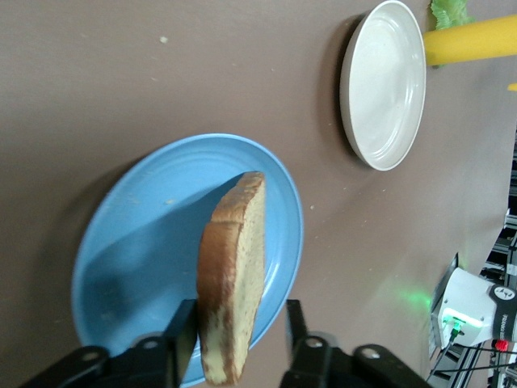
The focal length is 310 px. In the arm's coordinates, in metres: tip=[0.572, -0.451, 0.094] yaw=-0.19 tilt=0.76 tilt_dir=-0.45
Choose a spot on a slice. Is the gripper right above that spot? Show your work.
Slice: pixel (233, 276)
Spot straight below the gripper: (236, 312)
Gap right in the picture ≈ -0.007 m
Gap up in the picture ≈ 0.028 m
Picture right, in the arm's axes = (cos(yaw), sin(yaw)) = (cos(-0.19), sin(-0.19)) = (0.982, -0.189)
Picture up, in the arm's axes = (-sin(yaw), cos(yaw)) = (0.189, 0.982)
Move = gap right × picture right + gap up × picture up = -0.007 × (0.982, -0.189) + 0.028 × (0.189, 0.982) = (-0.002, 0.029) m
New position = tip + move = (0.572, -0.451) + (-0.002, 0.029) = (0.570, -0.422) m
Distance to move = √((-0.002)² + 0.029²) = 0.029 m
Lined up (within 0.02 m)? 0.029 ≥ 0.02, so no
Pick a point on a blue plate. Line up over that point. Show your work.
Blue plate: pixel (130, 267)
Spot straight below the gripper: (236, 312)
Gap right in the picture ≈ -0.023 m
Gap up in the picture ≈ 0.002 m
Picture right, in the arm's axes = (cos(yaw), sin(yaw)) = (cos(-0.19), sin(-0.19)) = (0.982, -0.189)
Picture up, in the arm's axes = (-sin(yaw), cos(yaw)) = (0.189, 0.982)
Move = gap right × picture right + gap up × picture up = -0.023 × (0.982, -0.189) + 0.002 × (0.189, 0.982) = (-0.022, 0.006) m
New position = tip + move = (0.572, -0.451) + (-0.022, 0.006) = (0.550, -0.445) m
Distance to move = √((-0.022)² + 0.006²) = 0.023 m
Lined up before moving (within 0.02 m)? 0.023 ≥ 0.02, so no
